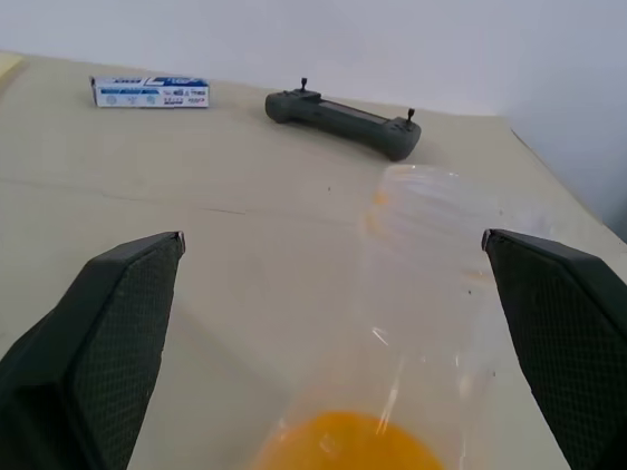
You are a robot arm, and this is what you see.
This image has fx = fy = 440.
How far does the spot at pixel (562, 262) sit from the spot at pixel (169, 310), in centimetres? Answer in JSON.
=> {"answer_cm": 7.8}
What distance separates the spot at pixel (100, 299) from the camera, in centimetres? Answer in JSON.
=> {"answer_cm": 6.6}
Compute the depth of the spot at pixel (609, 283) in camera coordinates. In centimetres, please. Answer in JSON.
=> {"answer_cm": 7.0}
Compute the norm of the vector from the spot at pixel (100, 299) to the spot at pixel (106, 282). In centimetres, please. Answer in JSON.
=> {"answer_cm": 0.4}
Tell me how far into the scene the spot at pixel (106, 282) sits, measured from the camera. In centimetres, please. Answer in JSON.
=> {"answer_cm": 7.0}
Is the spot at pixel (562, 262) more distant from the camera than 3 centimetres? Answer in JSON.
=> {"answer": true}
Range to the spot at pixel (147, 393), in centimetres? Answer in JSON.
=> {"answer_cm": 7.9}
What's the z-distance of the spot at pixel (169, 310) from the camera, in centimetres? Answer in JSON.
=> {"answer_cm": 9.6}
